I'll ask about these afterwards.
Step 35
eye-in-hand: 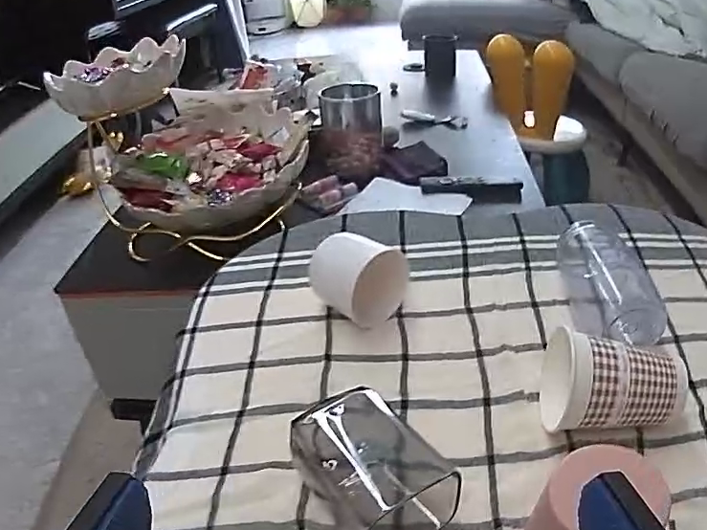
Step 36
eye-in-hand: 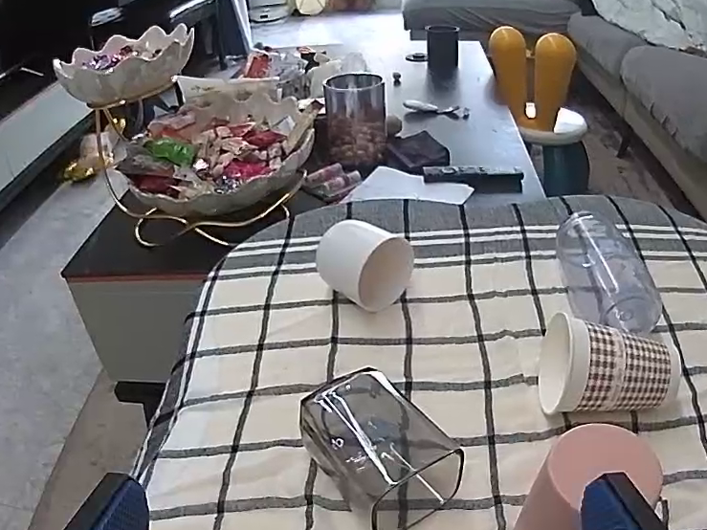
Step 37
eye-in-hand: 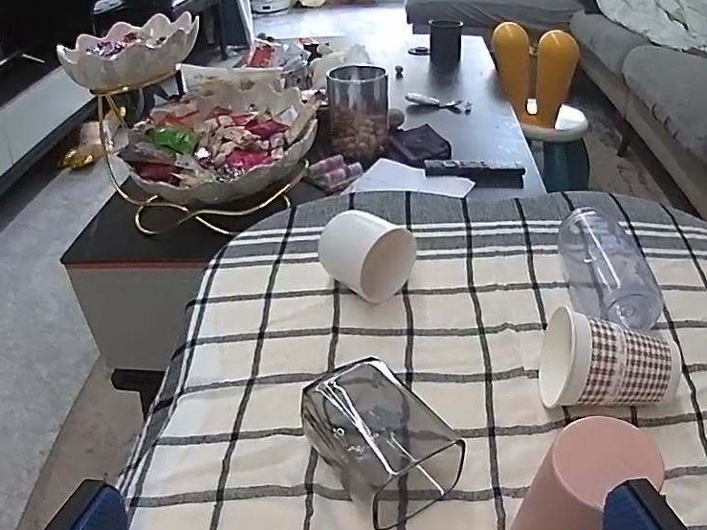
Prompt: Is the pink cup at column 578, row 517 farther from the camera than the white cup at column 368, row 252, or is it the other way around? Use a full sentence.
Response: When the pink cup at column 578, row 517 and the white cup at column 368, row 252 are compared by camera distance, the farther is the white cup.

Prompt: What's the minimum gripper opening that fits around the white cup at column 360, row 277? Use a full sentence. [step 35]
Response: Measured across, the white cup at column 360, row 277 comes to 8.7 cm.

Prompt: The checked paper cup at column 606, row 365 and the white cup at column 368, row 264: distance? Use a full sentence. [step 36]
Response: A straight line from the checked paper cup at column 606, row 365 to the white cup at column 368, row 264 would be 20.4 cm long.

